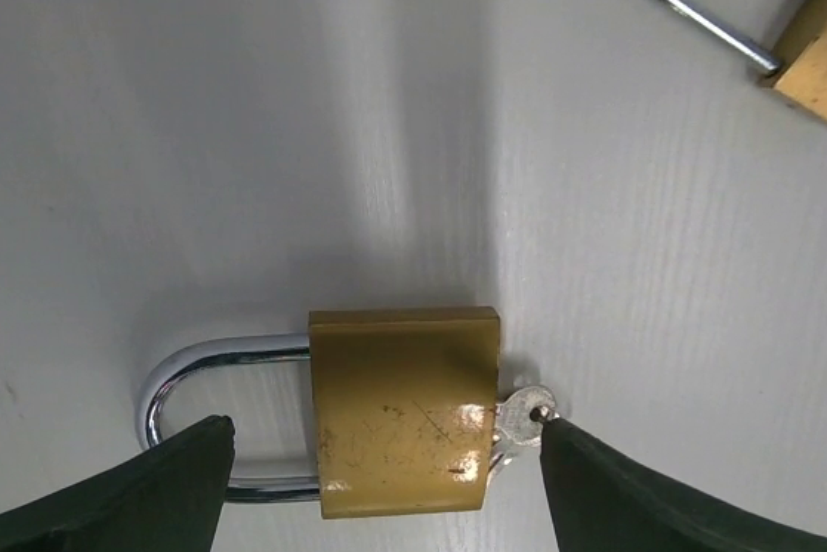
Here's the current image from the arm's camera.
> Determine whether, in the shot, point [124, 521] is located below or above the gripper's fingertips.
Below
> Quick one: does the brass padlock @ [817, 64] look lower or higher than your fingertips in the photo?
Higher
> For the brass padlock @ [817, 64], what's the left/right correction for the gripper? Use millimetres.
Right by 101mm
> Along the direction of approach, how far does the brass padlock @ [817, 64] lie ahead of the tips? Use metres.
0.055m
